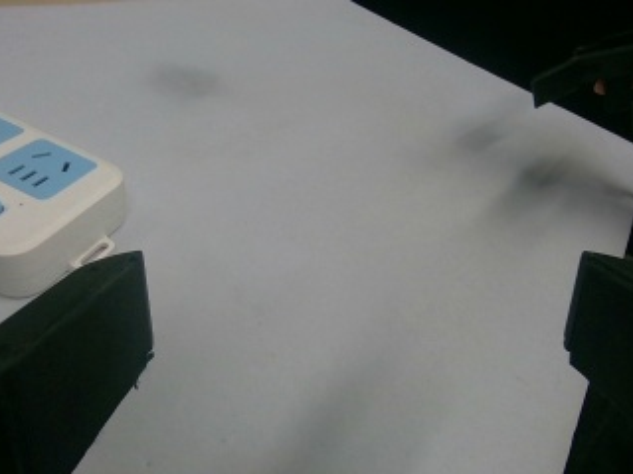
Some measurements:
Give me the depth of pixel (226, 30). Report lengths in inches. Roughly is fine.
Estimated at 17 inches.
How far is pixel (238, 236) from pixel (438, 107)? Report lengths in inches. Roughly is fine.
Best guess: 11 inches.
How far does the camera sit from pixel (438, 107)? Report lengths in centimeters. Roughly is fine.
Approximately 43 centimeters.
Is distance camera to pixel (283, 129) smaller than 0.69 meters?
Yes
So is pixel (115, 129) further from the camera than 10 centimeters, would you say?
Yes
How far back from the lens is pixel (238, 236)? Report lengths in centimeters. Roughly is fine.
Its depth is about 24 centimeters.
